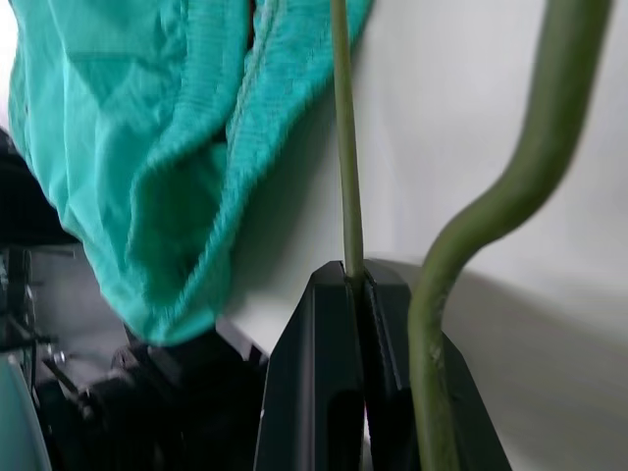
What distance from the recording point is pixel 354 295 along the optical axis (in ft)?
0.259

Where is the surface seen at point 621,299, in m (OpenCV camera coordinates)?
(0.058, 0.012, 0.071)

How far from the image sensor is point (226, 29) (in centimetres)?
11.5

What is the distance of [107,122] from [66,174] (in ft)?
0.175

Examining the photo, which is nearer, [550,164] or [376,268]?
[550,164]

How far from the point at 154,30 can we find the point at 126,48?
0.038ft

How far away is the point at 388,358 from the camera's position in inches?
2.42

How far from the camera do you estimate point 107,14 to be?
12.9 centimetres

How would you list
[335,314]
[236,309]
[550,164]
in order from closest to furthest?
[550,164]
[335,314]
[236,309]

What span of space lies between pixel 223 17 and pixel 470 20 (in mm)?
71

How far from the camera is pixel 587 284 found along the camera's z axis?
0.242 ft

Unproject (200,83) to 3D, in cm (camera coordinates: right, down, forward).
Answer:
(-3.3, -4.6, 11.8)

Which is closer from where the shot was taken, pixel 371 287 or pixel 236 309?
pixel 371 287

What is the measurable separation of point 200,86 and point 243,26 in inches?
0.86

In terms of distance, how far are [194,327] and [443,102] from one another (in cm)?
10.6

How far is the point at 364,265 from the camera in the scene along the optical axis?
3.28 inches

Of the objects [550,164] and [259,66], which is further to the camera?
[259,66]

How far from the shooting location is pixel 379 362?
0.063 m

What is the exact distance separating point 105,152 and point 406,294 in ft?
0.352

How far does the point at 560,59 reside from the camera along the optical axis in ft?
0.122

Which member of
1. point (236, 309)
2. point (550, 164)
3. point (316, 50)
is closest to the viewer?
point (550, 164)

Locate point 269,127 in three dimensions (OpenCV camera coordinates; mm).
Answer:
(-11, -29, 104)

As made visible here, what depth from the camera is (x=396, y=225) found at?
99 millimetres
